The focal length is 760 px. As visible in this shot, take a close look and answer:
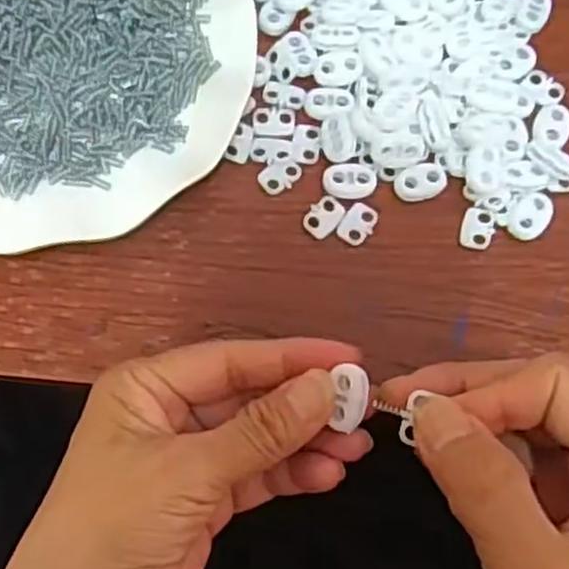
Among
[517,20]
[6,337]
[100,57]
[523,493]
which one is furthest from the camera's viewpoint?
[517,20]

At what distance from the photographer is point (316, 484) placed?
26.3 centimetres

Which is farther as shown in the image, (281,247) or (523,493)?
(281,247)

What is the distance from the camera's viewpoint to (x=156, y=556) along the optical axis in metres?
0.222

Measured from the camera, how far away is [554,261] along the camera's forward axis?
13.31 inches

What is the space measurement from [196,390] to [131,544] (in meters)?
0.060

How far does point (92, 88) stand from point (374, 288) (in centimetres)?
14.9

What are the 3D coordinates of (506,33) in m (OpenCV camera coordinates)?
(0.099, -0.114, 0.361)

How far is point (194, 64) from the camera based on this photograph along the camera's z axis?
0.328 meters

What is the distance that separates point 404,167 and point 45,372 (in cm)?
17.4

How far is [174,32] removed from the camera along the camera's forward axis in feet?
1.091

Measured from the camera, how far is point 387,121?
0.331 metres

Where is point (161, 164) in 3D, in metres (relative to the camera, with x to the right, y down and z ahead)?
(-0.052, -0.050, 0.315)

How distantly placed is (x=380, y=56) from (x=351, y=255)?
0.090 meters

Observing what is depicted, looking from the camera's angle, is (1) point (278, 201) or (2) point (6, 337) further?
(1) point (278, 201)

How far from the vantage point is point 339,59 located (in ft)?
1.137

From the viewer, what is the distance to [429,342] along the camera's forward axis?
1.053 feet

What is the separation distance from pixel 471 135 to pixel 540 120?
1.48 inches

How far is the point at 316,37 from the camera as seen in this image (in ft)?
1.150

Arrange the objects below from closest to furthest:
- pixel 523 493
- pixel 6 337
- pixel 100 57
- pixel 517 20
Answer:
pixel 523 493, pixel 6 337, pixel 100 57, pixel 517 20

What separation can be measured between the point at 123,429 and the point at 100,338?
7.0 cm

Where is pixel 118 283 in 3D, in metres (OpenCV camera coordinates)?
(-0.070, 0.000, 0.314)

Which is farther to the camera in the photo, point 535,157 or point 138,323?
point 535,157
